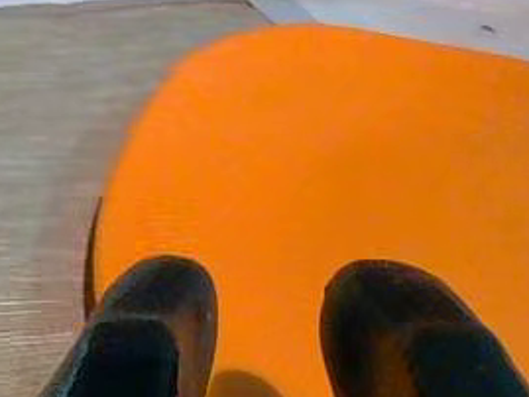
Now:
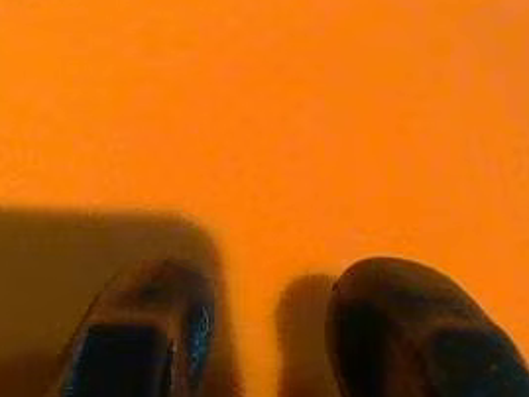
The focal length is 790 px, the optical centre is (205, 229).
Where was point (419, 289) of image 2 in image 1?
on the gripper
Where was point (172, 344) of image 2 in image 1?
on the gripper
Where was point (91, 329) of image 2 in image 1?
on the gripper
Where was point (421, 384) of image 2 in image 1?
on the gripper
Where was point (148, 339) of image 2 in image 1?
on the gripper
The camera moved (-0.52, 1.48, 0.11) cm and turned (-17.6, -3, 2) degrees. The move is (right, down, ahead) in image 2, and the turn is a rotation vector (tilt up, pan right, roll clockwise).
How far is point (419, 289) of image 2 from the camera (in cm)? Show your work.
Match in image 1: it moves with the camera, so can't triangulate
Estimated depth ≈ 8.7 cm
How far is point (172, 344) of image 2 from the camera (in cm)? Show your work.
Match in image 1: it moves with the camera, so can't triangulate
Estimated depth ≈ 7.7 cm
